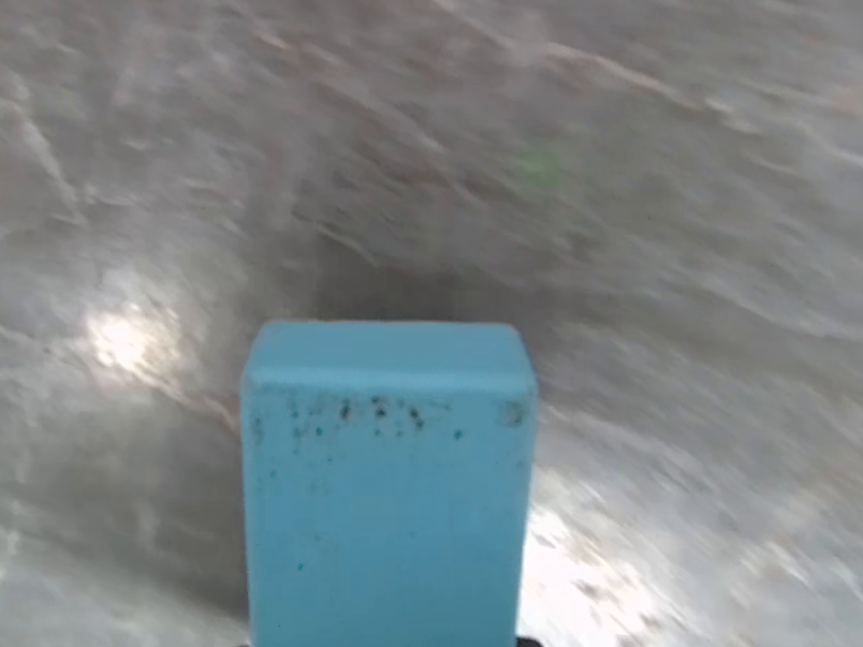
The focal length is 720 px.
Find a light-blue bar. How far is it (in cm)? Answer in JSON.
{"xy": [389, 412], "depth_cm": 6.8}
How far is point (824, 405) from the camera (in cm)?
9.7
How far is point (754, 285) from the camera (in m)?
0.092
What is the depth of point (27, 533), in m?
0.098
